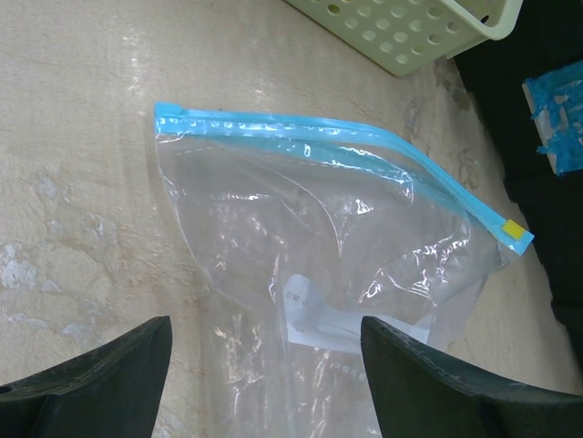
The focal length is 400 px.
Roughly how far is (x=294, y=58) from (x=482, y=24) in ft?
0.375

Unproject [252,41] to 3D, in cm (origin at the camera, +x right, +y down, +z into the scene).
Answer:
(-2.6, -11.7, 26.1)

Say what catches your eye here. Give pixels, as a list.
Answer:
- zip-top bag (316, 246)

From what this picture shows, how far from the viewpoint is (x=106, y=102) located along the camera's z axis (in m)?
0.221

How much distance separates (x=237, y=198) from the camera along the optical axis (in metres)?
0.239

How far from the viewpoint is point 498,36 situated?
0.230 m

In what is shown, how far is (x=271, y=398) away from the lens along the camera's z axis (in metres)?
0.250

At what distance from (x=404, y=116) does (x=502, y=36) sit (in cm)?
8.7

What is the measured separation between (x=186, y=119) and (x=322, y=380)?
187 millimetres

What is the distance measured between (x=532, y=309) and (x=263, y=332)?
0.248m

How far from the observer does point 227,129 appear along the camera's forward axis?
201 mm

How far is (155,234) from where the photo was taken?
0.747 ft

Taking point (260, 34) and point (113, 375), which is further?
point (260, 34)

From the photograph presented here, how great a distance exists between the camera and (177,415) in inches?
8.89

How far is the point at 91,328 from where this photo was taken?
0.211 m

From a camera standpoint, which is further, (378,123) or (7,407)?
(378,123)

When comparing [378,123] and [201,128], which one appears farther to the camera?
[378,123]

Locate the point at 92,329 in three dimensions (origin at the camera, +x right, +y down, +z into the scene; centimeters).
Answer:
(-11.0, 6.1, 21.1)
